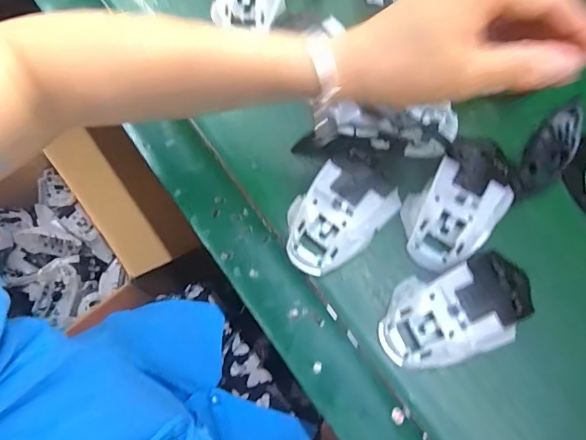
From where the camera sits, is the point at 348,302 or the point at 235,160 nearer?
the point at 348,302

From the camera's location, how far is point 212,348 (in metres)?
0.511

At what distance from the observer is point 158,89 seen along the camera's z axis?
0.266 meters

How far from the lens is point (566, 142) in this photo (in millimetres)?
363

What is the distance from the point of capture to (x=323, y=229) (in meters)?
0.343

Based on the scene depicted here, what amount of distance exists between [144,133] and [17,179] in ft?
2.466

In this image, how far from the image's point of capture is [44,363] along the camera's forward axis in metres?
0.235

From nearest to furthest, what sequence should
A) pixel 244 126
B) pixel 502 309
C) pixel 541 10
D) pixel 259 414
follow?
pixel 541 10 < pixel 502 309 < pixel 244 126 < pixel 259 414

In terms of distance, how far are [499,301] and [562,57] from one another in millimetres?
175

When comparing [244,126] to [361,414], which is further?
[244,126]

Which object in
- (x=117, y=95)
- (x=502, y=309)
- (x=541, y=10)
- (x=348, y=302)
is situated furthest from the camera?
(x=348, y=302)

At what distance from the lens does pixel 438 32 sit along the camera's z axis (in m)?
0.200

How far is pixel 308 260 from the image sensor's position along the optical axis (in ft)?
1.141

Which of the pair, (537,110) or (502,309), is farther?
(537,110)

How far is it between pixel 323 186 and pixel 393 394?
164mm

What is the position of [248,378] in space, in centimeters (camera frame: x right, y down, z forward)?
(-4.9, 17.2, 47.5)

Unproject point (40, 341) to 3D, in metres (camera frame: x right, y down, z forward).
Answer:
(-0.141, 0.068, 0.245)

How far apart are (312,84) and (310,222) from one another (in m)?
0.128

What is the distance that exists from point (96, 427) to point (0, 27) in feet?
0.789

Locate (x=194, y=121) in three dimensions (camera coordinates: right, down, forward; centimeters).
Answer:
(-8.6, -8.7, 38.3)

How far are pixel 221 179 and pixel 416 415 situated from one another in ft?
0.797

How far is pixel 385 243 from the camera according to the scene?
357 millimetres

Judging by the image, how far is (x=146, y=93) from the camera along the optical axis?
0.882 ft
